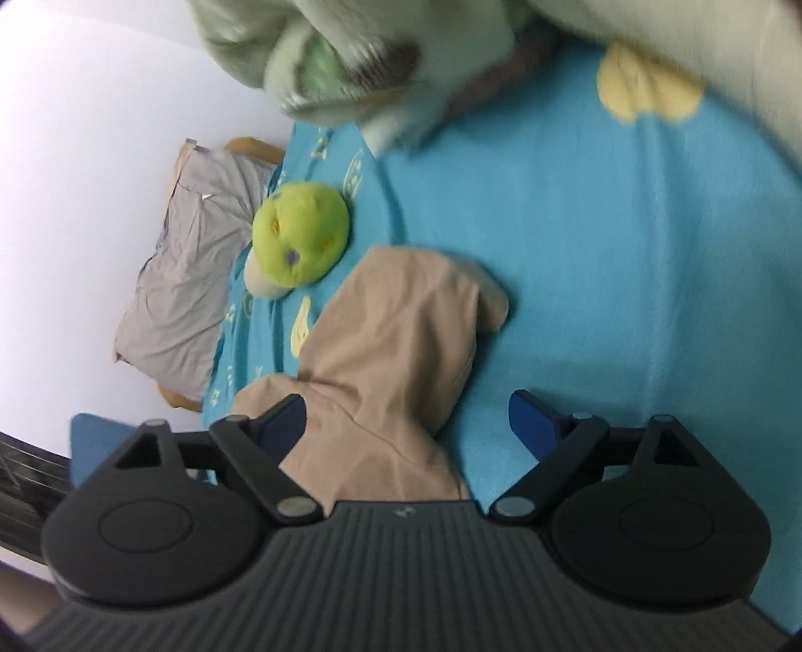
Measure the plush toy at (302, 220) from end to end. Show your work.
Physical size ≈ 12.8 cm
Opposite edges: (288, 290), (310, 182)
Apparent size = sqrt((310 - 288)^2 + (290 - 182)^2) = 110 px
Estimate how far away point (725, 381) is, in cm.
8.3
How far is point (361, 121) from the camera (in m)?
0.258
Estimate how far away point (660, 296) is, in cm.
10.6
